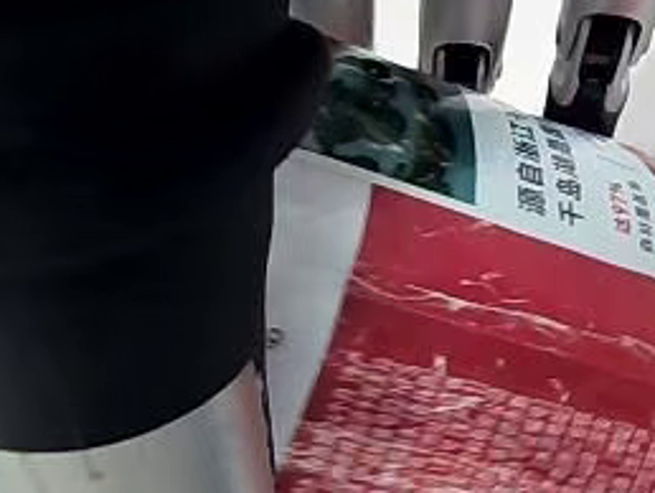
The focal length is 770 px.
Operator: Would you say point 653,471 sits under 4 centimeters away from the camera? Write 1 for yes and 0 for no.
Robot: 0
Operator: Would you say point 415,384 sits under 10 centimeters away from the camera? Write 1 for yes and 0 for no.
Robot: 1
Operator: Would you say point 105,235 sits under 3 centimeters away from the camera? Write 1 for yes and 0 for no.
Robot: 0
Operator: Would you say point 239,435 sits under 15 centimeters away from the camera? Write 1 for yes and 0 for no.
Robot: 1
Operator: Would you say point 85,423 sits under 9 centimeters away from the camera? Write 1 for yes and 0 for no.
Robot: 1
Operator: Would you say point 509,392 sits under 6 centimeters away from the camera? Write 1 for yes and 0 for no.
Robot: 0
